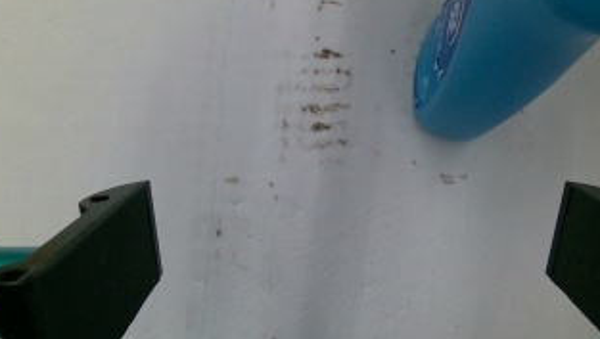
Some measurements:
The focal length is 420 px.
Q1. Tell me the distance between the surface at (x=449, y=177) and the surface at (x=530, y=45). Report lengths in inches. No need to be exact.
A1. ~5 inches

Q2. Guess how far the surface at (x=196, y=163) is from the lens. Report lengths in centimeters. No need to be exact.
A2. ~25 centimeters

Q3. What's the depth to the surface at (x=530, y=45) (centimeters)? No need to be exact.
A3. ~13 centimeters

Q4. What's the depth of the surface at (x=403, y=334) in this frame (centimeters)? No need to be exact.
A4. ~23 centimeters

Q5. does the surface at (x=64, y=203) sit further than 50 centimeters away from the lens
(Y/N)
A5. N

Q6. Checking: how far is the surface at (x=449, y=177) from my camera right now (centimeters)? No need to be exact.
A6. ~24 centimeters

